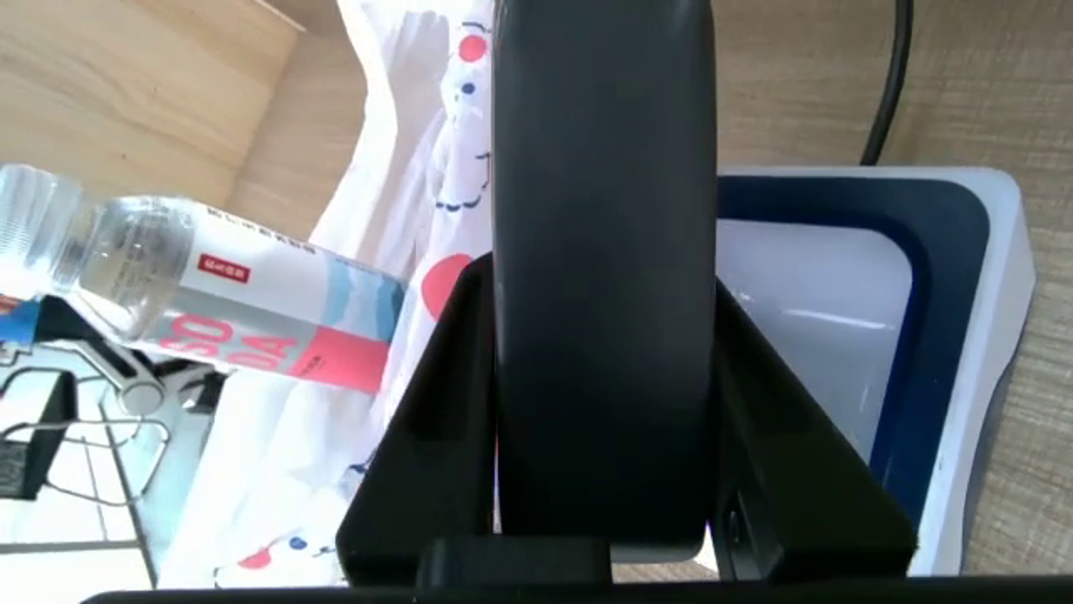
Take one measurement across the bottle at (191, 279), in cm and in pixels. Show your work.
Physical span ≈ 5.3 cm
Opposite edges: (176, 355), (206, 207)
Span in pixels = √((206 − 176)² + (355 − 207)²) = 151 px
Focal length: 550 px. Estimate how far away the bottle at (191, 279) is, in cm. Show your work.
Depth = focal length × physical span ÷ span in pixels = 550 × 5.3 ÷ 151 = 19.3 cm
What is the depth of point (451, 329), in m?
0.10
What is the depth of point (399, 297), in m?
0.24
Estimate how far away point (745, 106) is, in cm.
23.1
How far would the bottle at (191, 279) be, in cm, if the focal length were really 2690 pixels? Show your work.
Depth = focal length × physical span ÷ span in pixels = 2690 × 5.3 ÷ 151 = 94.4 cm
